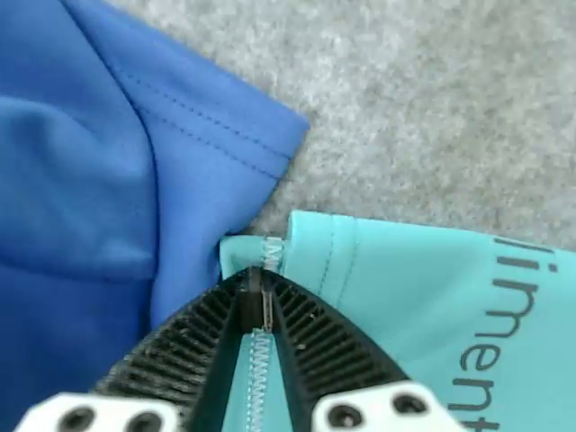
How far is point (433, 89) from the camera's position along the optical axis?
114 millimetres

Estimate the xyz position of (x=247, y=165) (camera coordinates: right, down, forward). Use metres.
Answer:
(-0.008, -0.012, 0.107)

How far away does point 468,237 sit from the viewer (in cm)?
11.6

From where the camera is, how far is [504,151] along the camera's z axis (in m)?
0.12

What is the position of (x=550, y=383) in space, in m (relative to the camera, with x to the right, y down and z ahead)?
(0.086, 0.054, 0.128)

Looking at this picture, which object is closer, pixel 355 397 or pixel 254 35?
pixel 355 397

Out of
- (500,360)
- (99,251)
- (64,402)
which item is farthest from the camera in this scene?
(500,360)

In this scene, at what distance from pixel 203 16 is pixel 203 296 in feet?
0.24

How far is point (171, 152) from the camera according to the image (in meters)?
0.11

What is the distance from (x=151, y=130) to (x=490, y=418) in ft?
0.44

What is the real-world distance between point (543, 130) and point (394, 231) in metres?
0.05

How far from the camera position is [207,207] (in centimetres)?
11.2

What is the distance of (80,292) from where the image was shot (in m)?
0.10

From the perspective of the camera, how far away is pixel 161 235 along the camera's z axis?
114mm

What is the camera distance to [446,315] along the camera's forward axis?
0.396 ft

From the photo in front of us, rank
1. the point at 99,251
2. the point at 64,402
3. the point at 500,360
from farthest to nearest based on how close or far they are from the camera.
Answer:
the point at 500,360, the point at 99,251, the point at 64,402

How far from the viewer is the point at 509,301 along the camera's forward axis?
4.70 inches

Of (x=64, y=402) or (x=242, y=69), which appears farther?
(x=242, y=69)

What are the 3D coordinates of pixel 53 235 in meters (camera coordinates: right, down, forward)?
(-0.050, 0.005, 0.092)

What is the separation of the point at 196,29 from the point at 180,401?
0.09m

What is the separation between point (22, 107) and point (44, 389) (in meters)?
0.06

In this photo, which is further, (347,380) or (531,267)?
(531,267)

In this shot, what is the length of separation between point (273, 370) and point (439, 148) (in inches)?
3.21
